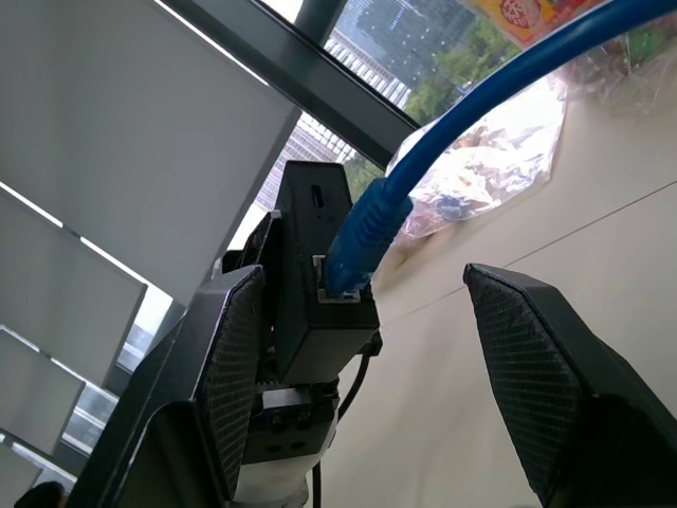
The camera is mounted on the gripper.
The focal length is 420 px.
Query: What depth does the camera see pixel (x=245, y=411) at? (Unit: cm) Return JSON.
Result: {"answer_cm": 8.3}
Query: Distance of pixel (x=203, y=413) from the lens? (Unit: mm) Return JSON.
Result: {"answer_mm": 60}
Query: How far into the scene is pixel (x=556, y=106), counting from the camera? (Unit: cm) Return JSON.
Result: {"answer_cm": 46.3}
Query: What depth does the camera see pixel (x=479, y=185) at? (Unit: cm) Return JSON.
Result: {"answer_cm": 48.9}
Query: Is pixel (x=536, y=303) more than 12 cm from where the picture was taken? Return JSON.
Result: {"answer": false}
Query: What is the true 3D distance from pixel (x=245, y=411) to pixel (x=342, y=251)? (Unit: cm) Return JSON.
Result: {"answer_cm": 3.9}
